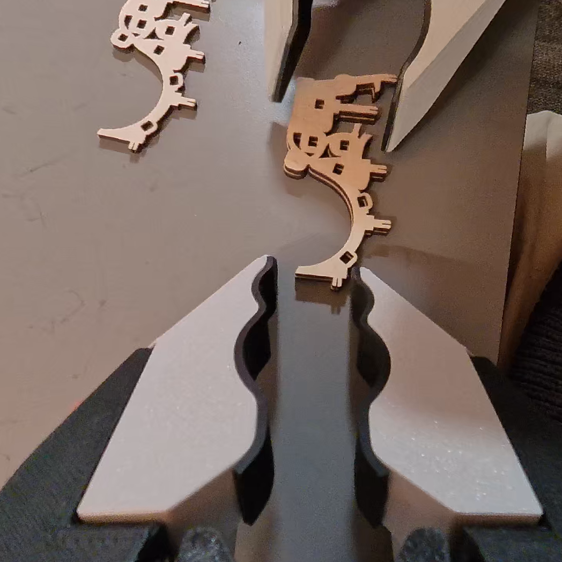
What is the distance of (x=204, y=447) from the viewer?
7.3cm

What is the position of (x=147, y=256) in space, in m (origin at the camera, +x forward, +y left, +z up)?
(0.163, 0.047, 0.007)

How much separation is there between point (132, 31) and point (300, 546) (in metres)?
0.204

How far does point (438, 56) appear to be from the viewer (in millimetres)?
138

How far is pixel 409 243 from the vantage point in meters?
0.158

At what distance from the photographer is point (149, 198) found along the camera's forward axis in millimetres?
170

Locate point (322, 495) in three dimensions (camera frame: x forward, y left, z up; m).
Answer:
(0.134, -0.014, -0.070)

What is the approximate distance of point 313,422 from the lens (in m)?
0.141

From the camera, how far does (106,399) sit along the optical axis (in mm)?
85

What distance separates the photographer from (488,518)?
0.191 ft

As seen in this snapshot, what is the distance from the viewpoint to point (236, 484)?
0.221 feet

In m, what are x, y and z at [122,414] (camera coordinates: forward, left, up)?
(0.081, 0.029, -0.025)

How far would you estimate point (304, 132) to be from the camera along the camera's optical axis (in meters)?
0.168
